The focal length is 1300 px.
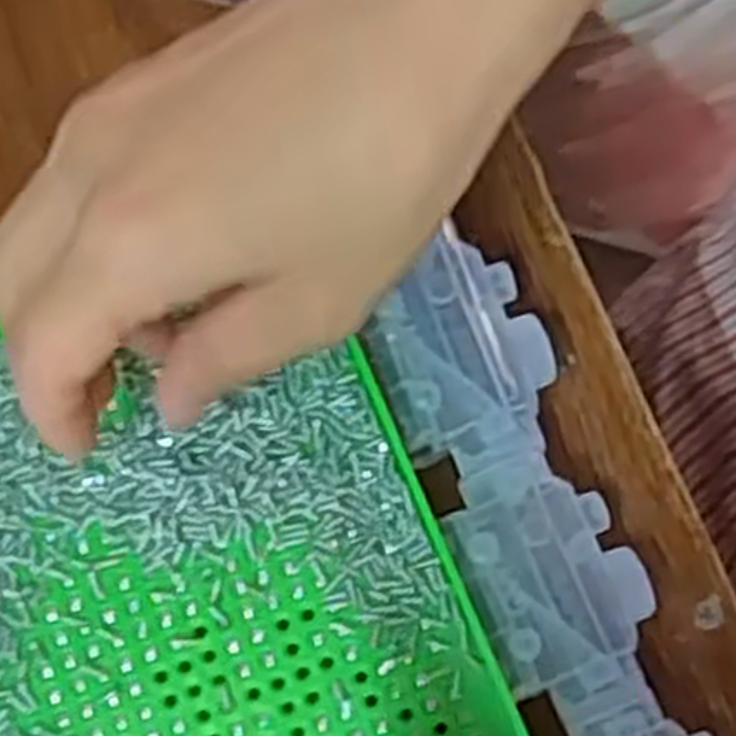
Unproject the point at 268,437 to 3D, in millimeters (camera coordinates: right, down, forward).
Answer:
(-27, 20, 361)

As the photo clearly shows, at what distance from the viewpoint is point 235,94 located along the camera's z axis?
27.3 centimetres

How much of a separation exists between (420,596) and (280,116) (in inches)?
5.28

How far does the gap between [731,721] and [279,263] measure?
17.2 centimetres

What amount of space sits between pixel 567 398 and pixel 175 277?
133mm

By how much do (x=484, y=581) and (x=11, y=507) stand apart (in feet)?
0.43

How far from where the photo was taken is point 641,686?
319 mm

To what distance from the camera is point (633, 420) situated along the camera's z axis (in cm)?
36.5

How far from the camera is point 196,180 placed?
271 mm

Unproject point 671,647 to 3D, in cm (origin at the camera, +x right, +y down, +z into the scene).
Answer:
(8.2, 7.5, 34.4)

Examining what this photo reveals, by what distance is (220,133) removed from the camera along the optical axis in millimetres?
271

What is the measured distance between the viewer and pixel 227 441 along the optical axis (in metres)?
0.36

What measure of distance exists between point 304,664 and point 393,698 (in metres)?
0.03

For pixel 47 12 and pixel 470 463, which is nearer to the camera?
pixel 470 463

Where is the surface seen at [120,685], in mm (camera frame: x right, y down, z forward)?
(-66, 85, 346)

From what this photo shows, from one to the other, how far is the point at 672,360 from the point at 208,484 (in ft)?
0.76

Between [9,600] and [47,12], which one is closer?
[9,600]

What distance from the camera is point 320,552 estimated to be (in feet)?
1.15

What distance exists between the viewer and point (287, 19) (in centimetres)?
27.8

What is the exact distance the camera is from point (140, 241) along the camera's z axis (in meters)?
0.28
